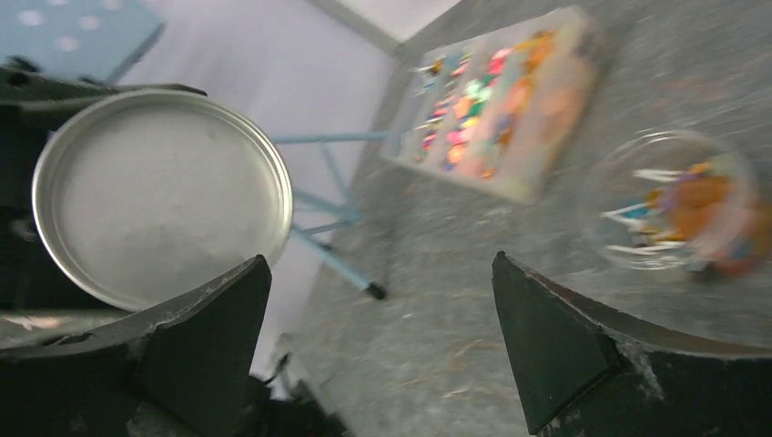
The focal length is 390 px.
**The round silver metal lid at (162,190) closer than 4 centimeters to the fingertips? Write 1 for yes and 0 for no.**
0

